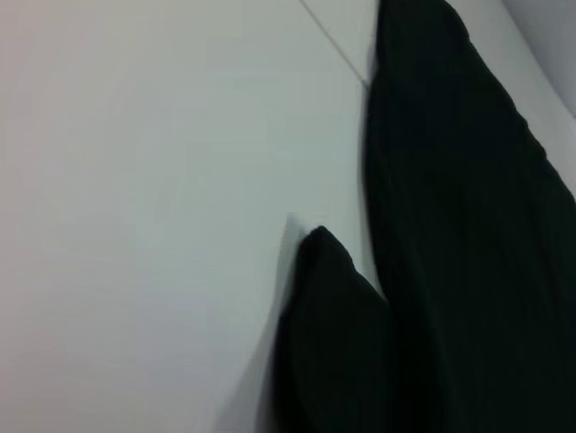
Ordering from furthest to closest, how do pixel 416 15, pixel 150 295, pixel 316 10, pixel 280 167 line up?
pixel 416 15, pixel 316 10, pixel 280 167, pixel 150 295

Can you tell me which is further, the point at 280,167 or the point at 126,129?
the point at 280,167

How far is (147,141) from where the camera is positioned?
21.3 cm

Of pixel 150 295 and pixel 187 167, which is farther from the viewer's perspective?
pixel 187 167

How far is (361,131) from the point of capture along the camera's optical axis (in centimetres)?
36.1

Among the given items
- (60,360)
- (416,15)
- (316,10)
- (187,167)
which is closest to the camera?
(60,360)

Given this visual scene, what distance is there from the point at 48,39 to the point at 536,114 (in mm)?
703

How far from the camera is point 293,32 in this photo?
13.39 inches

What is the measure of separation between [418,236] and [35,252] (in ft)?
0.769

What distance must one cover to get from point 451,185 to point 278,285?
0.732 ft

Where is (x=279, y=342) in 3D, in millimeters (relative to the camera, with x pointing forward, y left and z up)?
(228, 3, -44)

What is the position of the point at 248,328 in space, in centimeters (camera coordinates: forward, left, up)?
(21.7, 1.3, -3.7)

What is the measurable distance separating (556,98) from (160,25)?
84.9 centimetres

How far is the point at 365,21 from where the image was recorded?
43.4 cm

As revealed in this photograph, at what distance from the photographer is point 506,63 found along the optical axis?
76.6 centimetres

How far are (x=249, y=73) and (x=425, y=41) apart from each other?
0.260m

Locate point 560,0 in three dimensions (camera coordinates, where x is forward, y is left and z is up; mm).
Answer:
(909, -359, 286)

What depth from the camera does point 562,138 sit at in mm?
875

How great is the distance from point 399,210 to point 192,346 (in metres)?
0.178

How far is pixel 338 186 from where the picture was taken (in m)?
0.312

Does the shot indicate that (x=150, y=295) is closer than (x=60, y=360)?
No

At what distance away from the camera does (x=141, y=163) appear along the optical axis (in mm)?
206

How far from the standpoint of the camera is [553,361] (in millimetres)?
459
